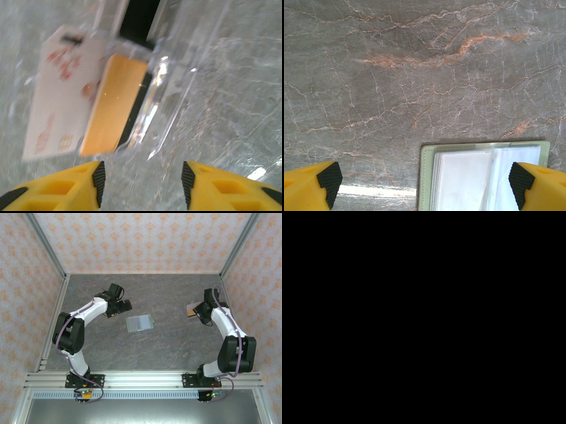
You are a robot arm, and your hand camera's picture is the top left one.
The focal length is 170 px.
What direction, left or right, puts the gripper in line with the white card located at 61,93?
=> left
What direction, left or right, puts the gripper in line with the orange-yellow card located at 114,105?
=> left
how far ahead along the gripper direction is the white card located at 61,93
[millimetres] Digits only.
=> 43
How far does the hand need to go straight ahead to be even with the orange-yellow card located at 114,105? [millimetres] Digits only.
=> 58
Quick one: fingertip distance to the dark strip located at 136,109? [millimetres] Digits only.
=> 74
